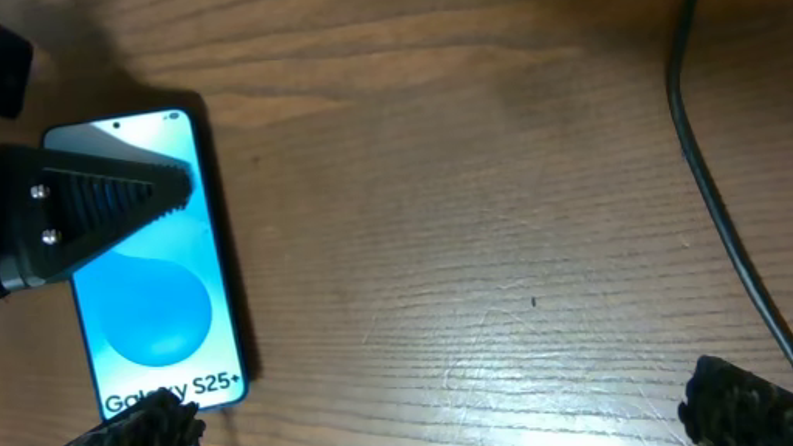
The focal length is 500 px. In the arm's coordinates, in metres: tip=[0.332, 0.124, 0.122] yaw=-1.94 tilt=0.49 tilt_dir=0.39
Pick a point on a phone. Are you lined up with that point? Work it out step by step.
Phone: pixel (151, 291)
Where the gripper would land: (522, 295)
Gap right in the picture ≈ -0.187 m
Gap up in the picture ≈ -0.008 m
Picture right, in the arm's axes = (cos(yaw), sin(yaw)) = (cos(-1.94), sin(-1.94)) = (-0.361, -0.933)
Picture up, in the arm's axes = (-sin(yaw), cos(yaw)) = (0.933, -0.361)
Move = gap right × picture right + gap up × picture up = -0.187 × (-0.361, -0.933) + (-0.008) × (0.933, -0.361) = (0.060, 0.177) m
Goal = tip + move = (0.332, 0.124) + (0.060, 0.177) = (0.392, 0.301) m
Distance to move = √(0.060² + 0.177²) = 0.187 m
Lined up (within 0.02 m)? 0.187 ≥ 0.02, so no
